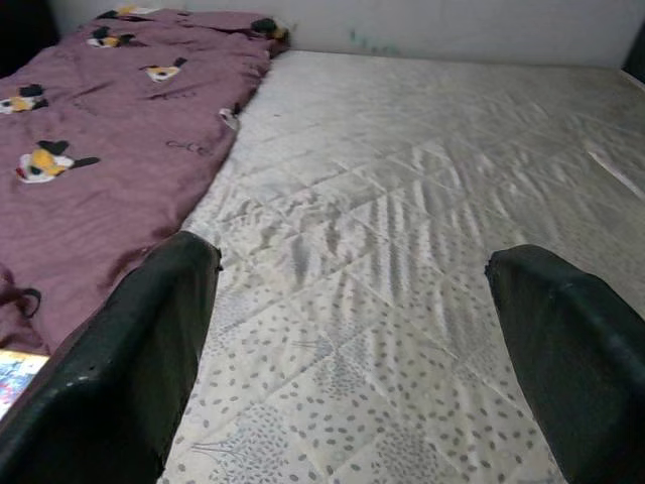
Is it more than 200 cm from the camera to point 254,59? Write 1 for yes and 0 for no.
0
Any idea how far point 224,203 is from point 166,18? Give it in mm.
Approx. 877 mm
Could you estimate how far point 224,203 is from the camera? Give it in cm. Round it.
Approx. 68 cm
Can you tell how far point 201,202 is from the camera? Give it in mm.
Approx. 677 mm
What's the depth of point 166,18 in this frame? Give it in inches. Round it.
Approx. 49 in
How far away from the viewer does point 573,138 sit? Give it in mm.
Approx. 909 mm
